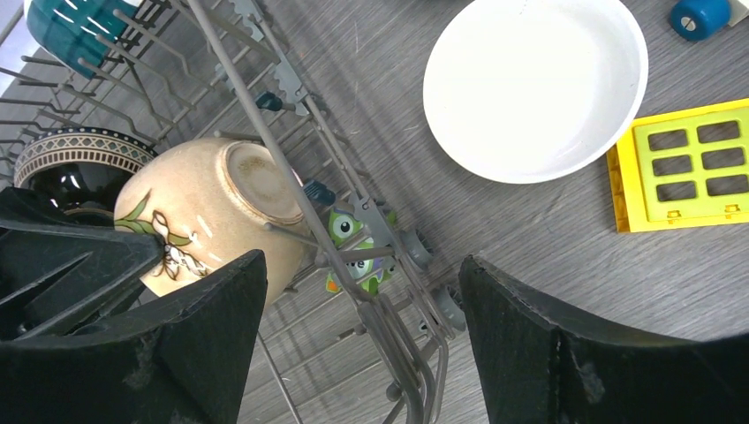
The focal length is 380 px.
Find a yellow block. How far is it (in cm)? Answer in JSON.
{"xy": [646, 214], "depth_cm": 20.8}
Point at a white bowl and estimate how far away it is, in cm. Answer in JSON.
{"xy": [537, 74], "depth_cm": 22.3}
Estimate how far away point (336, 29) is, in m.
0.327
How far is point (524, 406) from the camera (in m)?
0.089
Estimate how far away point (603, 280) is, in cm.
24.2
